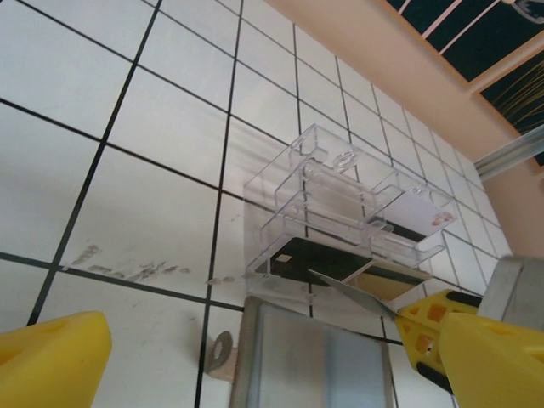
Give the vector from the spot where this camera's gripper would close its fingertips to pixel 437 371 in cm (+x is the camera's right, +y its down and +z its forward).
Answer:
(8.6, 5.3, 8.1)

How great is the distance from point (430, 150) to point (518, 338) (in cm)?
69.6

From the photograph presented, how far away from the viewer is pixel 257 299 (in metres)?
0.263

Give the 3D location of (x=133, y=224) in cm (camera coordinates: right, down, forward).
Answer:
(-9.5, 1.3, 23.3)

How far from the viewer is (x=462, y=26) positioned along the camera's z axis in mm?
601

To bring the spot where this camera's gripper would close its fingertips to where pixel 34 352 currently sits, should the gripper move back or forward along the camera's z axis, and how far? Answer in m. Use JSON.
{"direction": "back", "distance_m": 0.024}

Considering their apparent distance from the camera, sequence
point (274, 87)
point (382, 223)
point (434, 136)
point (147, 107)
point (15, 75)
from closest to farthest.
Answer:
point (15, 75) → point (147, 107) → point (382, 223) → point (274, 87) → point (434, 136)

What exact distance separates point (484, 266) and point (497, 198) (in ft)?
1.125

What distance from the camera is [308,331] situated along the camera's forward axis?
0.270m

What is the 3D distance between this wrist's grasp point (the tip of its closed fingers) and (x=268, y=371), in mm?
161

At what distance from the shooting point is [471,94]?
716 millimetres

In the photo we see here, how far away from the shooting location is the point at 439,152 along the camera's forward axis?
2.371ft

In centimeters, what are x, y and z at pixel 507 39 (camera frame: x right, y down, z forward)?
(44.3, -31.1, 62.1)

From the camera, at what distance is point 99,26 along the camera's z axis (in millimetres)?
297

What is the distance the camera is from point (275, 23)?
0.523m

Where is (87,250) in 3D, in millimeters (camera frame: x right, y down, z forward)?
(-113, 27, 206)

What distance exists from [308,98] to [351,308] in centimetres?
29.2

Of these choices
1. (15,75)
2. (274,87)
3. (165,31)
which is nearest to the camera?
(15,75)

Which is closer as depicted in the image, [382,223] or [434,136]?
[382,223]

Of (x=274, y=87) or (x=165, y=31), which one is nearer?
(x=165, y=31)

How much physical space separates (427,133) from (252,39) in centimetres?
46.4

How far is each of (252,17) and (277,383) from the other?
47.3cm

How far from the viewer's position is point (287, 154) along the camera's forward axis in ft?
1.243

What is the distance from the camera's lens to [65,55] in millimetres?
262

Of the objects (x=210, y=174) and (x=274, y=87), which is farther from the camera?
(x=274, y=87)

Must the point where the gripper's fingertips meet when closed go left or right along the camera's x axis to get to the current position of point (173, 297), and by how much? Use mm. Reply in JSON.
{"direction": "left", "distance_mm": 66}

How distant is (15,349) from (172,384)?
151 millimetres
